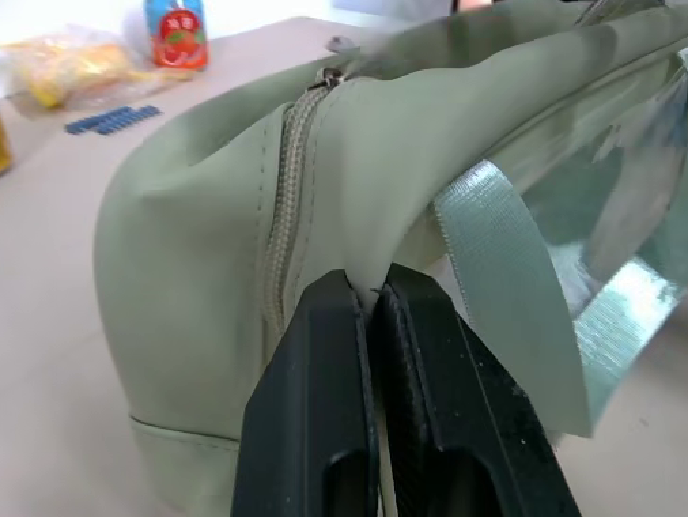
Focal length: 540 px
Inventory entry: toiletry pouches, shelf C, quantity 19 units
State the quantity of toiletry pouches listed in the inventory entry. The entry lists 19 units of toiletry pouches.
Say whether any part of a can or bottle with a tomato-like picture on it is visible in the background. Yes, it is visible
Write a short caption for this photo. Gripper holding a soft green bag
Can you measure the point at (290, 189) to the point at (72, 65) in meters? 0.499 meters
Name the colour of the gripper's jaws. Black
